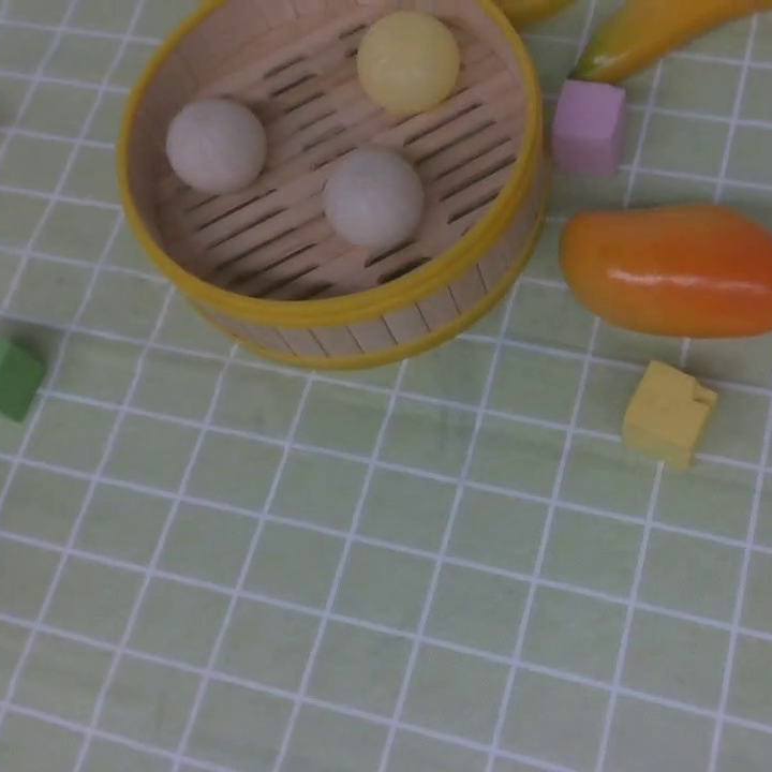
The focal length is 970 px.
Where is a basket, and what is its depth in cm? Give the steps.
Location: (324, 303)
Endpoints: (119, 184), (547, 184)
Apparent size = 547 - 119 = 428 px
Actual size ≈ 22.1 cm
Depth = focal length · actual size / apparent size = 970 · 22.1 / 428 = 50.1 cm
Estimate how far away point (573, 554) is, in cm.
47.2
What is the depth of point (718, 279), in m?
0.457
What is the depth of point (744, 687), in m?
0.440
